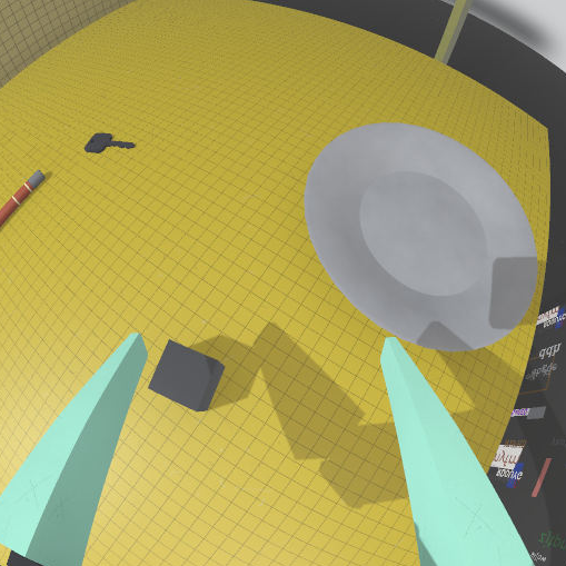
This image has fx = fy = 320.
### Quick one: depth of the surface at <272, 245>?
The depth is 20.9 cm.

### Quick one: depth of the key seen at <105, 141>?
The depth is 23.9 cm.

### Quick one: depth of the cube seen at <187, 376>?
The depth is 14.9 cm.

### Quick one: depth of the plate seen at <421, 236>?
The depth is 21.3 cm.

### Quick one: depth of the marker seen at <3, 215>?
The depth is 20.3 cm.

